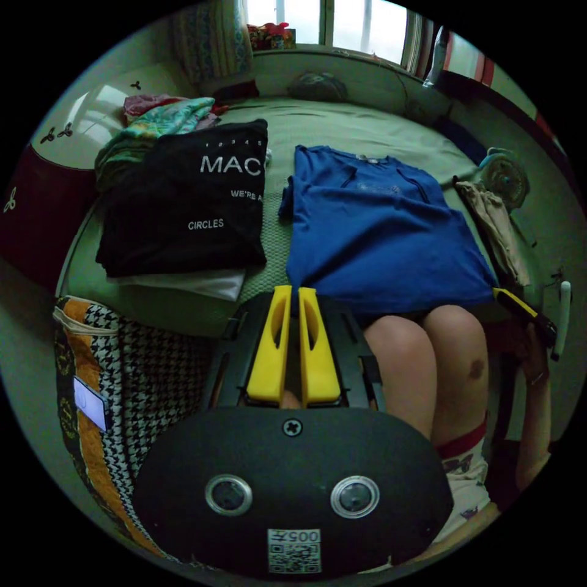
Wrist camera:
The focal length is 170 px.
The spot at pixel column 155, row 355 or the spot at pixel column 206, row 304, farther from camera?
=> the spot at pixel column 155, row 355
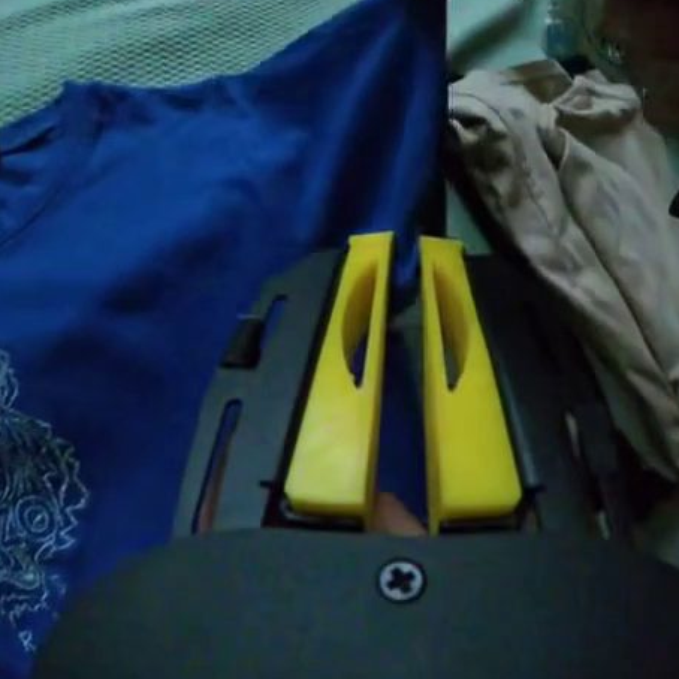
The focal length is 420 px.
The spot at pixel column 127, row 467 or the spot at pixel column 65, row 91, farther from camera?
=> the spot at pixel column 65, row 91
